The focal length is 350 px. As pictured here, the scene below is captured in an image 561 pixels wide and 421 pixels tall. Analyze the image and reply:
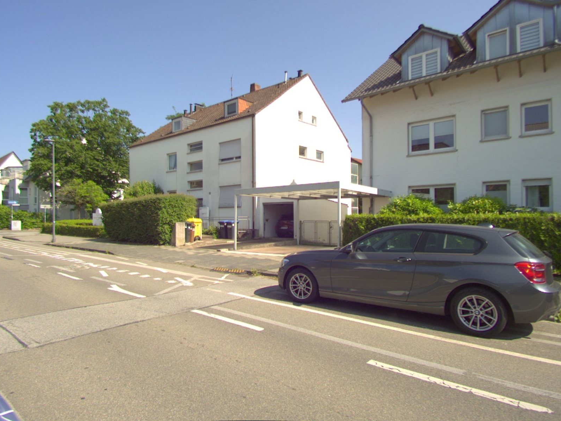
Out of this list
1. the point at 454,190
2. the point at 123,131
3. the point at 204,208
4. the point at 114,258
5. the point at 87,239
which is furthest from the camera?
the point at 123,131

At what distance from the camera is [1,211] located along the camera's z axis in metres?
35.8

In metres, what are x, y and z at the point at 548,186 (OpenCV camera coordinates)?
(11.00, -0.96, 15.31)

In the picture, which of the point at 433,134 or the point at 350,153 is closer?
the point at 433,134

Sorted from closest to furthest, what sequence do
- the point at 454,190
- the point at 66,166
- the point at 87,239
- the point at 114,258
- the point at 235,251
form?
the point at 114,258 → the point at 235,251 → the point at 454,190 → the point at 87,239 → the point at 66,166

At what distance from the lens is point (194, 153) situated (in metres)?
25.2

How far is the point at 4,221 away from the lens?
117 feet

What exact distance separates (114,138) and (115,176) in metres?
5.42

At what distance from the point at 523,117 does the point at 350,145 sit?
61.2 feet

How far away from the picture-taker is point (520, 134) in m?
13.6

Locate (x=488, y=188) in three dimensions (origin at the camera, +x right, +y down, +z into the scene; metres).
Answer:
(7.18, -0.75, 12.73)

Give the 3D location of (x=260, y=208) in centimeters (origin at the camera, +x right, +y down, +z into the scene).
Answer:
(-125, -14, 2163)

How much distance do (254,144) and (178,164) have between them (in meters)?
7.86

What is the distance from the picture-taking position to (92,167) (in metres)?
38.3

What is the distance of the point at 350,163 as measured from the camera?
1255 inches

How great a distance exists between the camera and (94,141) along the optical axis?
1474 inches

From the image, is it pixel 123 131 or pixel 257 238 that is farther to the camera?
pixel 123 131

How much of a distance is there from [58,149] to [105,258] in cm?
3256

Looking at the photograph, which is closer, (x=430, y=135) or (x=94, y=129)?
(x=430, y=135)

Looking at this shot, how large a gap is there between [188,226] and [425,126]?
11942 millimetres

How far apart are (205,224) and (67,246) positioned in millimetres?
8550

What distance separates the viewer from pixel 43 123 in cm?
3650

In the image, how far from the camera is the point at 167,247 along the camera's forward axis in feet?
47.1
